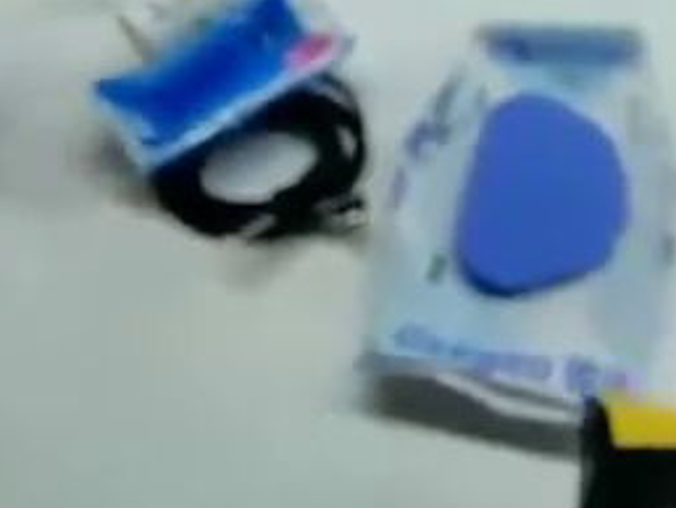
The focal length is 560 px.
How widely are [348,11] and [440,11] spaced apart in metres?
0.063

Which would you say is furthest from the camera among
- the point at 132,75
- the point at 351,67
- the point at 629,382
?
the point at 351,67

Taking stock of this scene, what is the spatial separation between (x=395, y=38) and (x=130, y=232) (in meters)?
0.199

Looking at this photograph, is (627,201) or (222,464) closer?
(222,464)

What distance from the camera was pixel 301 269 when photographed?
245 mm

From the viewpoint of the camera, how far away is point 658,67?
285mm

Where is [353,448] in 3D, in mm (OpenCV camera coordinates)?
(7, 71, 197)

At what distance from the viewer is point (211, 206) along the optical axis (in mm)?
257

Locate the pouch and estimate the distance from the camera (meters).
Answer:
(530, 211), 0.228 meters

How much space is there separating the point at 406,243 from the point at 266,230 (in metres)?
0.063

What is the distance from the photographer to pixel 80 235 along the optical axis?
0.892ft

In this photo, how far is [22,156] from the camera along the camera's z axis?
31.9 cm

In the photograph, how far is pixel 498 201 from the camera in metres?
0.235

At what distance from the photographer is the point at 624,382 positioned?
0.584 feet

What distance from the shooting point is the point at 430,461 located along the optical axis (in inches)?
7.48

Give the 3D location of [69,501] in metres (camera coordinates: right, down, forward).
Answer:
(-0.101, 0.104, 0.191)

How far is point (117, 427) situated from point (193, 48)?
20.2cm

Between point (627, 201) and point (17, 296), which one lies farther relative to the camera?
point (17, 296)
